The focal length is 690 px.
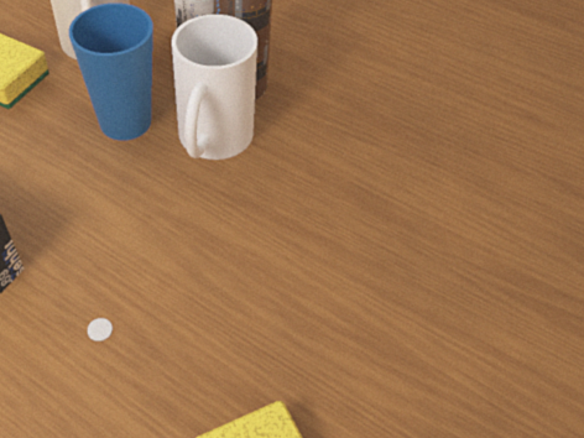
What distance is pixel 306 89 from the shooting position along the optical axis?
700mm

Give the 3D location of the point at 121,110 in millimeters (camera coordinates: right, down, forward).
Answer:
(-152, -97, 605)

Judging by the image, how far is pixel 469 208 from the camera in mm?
622

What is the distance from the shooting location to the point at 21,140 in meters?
0.632

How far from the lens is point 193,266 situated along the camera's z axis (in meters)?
0.563

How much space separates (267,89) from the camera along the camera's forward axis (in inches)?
27.42

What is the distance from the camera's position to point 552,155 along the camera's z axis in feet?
2.191

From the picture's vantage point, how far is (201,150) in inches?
23.49

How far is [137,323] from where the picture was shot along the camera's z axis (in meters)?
0.528

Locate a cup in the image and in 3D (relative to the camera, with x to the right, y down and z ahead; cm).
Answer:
[119,72], at (-14.4, -12.3, 56.5)
